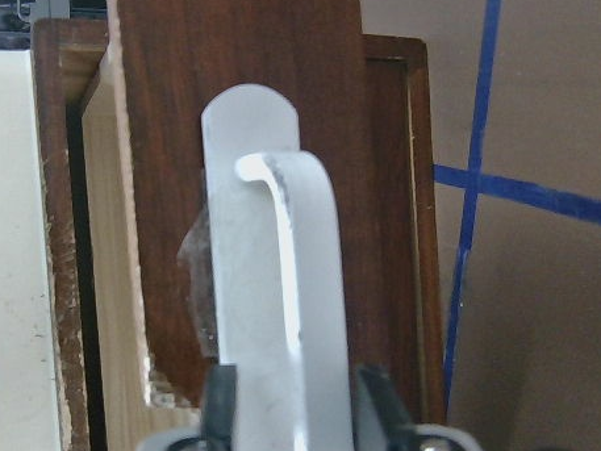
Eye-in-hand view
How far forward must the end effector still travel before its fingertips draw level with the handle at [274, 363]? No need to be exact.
Roughly 1 centimeter.
